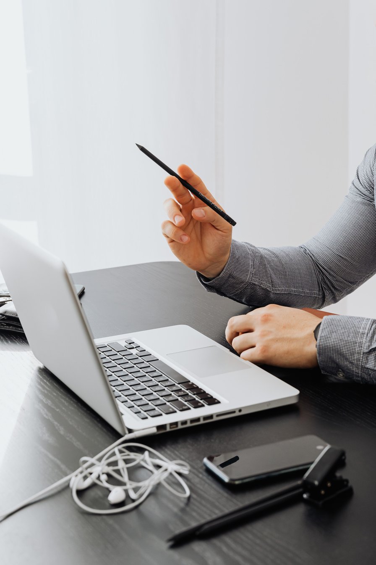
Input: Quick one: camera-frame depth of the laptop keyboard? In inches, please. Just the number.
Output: 35.8
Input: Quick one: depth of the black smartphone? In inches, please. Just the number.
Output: 30.2
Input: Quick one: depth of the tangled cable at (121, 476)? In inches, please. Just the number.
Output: 30.0
